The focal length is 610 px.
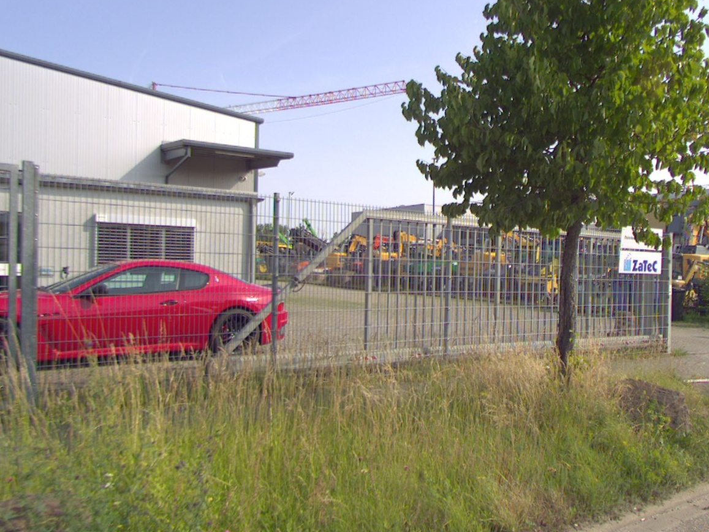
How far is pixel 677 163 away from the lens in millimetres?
4902

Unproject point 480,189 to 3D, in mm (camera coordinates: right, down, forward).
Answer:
(1208, -706, 5769)

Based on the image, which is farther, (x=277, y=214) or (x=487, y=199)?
(x=277, y=214)

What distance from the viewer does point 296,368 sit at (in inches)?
282

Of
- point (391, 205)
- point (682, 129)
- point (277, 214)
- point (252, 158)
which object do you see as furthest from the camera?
point (252, 158)

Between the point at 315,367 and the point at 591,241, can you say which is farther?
the point at 591,241

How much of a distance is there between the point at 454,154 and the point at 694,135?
197 cm

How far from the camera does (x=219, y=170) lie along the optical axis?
2806 centimetres

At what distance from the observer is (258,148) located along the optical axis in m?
24.5

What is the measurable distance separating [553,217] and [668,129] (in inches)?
41.7

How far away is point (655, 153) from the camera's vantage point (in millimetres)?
5127

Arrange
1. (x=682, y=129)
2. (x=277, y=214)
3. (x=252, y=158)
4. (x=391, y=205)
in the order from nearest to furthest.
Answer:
(x=682, y=129) < (x=277, y=214) < (x=391, y=205) < (x=252, y=158)

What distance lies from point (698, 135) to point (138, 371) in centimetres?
638

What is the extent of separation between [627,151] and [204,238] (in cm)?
1242

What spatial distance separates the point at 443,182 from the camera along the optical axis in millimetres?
5954

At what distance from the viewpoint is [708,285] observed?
63.3 ft

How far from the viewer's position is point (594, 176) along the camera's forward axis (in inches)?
201

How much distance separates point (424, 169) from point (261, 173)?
2480 cm

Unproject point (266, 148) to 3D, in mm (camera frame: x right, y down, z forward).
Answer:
(-3470, -4481, 24544)

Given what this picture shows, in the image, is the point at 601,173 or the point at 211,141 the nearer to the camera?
the point at 601,173

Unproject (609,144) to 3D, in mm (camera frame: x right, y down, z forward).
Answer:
(2113, -963, 4919)

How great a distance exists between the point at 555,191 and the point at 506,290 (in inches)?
136

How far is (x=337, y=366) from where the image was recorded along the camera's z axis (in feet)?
24.2
